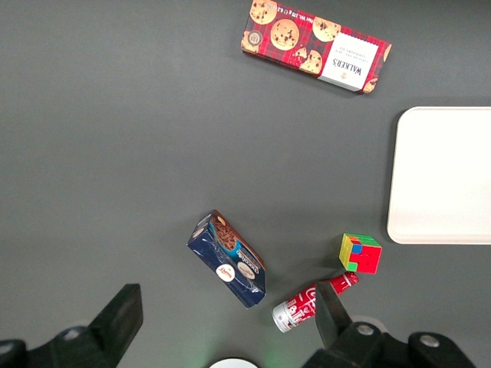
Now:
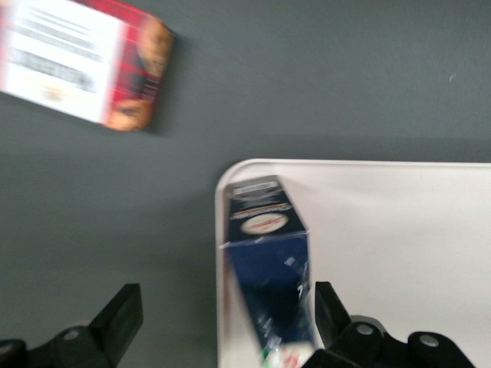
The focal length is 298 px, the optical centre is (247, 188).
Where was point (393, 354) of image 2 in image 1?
on the gripper
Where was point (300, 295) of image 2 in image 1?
moved
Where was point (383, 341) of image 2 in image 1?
on the gripper
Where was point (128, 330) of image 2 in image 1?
on the gripper
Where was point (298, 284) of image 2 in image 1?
moved
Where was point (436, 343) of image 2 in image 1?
on the gripper
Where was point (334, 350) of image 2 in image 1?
on the gripper
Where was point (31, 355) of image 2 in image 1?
on the gripper
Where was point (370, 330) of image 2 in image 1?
on the gripper
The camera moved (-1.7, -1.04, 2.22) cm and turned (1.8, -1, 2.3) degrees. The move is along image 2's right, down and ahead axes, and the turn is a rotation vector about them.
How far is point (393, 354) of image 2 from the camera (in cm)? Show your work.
Same point in image 1: it moves with the camera, so can't triangulate
Depth by eye ≈ 9.6 cm
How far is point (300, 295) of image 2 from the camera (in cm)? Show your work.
Same point in image 1: it moved, so can't triangulate
Depth by eye ≈ 13.8 cm
